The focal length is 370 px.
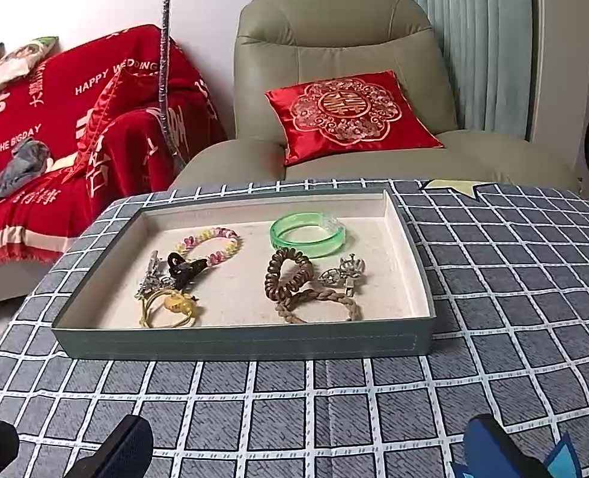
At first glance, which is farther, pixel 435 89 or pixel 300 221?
pixel 435 89

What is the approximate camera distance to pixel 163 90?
2.796ft

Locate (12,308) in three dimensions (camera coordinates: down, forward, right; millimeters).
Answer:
(232, 1273, -1251)

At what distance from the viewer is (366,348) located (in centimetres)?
23.2

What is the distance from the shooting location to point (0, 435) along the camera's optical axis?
0.336ft

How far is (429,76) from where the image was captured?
1.194 metres

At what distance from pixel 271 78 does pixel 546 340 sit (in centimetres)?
117.8

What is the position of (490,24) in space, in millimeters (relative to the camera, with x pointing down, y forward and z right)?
(-758, 964, 624)

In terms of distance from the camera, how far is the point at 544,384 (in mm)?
197

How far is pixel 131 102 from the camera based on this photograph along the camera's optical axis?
1.034m

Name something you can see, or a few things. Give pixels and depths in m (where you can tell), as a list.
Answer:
- pastel bead bracelet (212, 243)
- green bangle (308, 234)
- red cushion (347, 114): 0.965 m
- brown coil hair tie (287, 273)
- shallow grey tray (245, 339): 0.232 m
- green armchair (341, 36): 1.185 m

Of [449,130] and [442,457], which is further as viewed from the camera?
[449,130]

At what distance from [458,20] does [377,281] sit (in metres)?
1.331

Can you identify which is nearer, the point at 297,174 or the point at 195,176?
the point at 195,176

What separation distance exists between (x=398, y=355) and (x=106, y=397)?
0.212 meters

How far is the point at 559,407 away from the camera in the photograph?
178 mm

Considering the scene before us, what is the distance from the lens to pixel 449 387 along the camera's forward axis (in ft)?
0.683

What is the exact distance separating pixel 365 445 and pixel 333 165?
0.735 m
